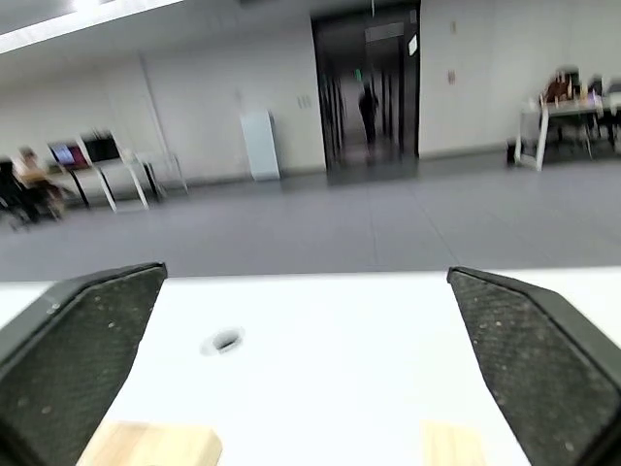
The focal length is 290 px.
If you measured from the camera, would the point at column 343, row 393 or the point at column 504, row 349 be closer?
Answer: The point at column 504, row 349
Camera-wise, the point at column 349, row 415 or the point at column 191, row 320, which is closer?
Answer: The point at column 349, row 415
Please tell me whether the point at column 564, row 401 or the point at column 363, row 330 is farther from the camera.
Answer: The point at column 363, row 330
Could you estimate how far the point at column 478, row 362 is from the camera? Round it.
Answer: 8 centimeters
